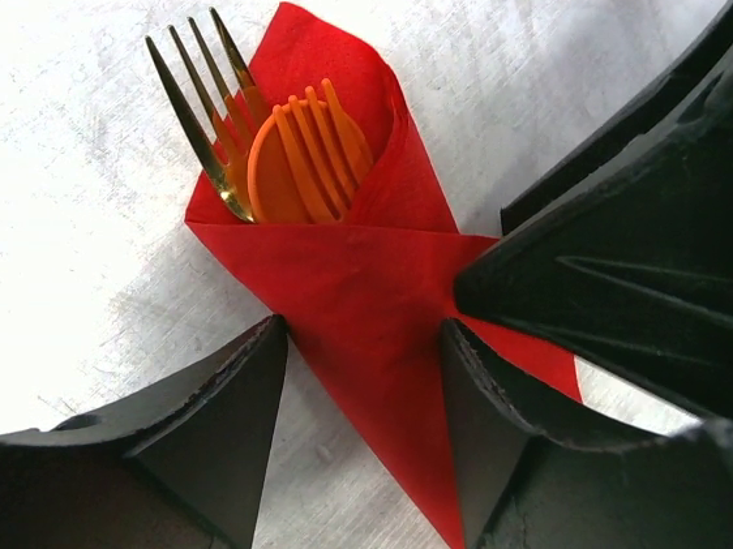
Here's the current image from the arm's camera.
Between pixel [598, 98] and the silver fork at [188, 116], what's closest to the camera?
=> the silver fork at [188, 116]
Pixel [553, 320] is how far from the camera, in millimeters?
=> 124 mm
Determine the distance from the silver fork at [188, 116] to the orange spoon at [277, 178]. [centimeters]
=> 3.2 cm
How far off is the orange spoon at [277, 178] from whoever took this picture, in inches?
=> 5.4 in
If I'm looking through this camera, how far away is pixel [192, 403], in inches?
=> 3.4 in
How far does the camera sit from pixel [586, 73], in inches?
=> 7.2 in
